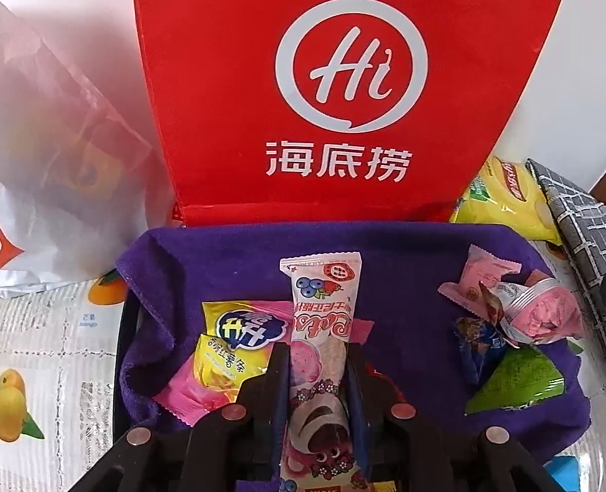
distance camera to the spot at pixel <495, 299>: 0.189m.
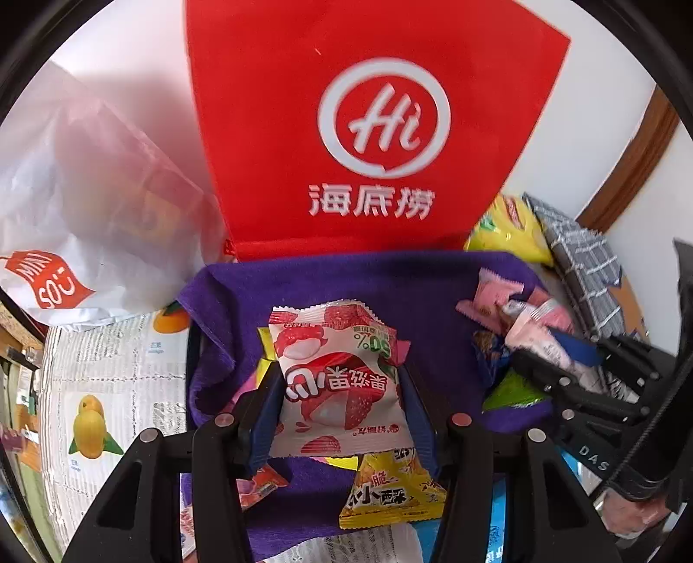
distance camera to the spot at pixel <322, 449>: 0.092m.
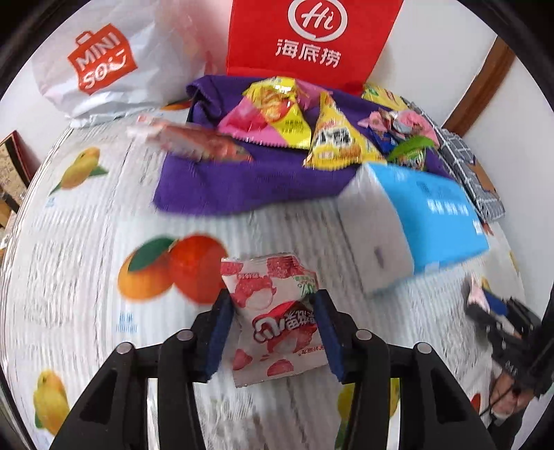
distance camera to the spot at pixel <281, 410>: 0.099m.
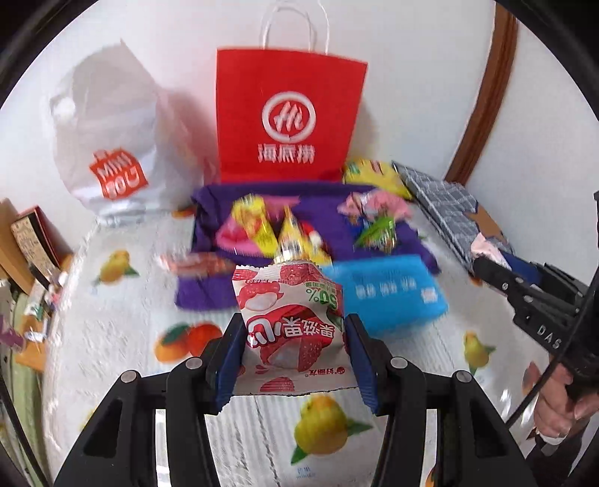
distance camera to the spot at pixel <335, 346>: 0.100m.
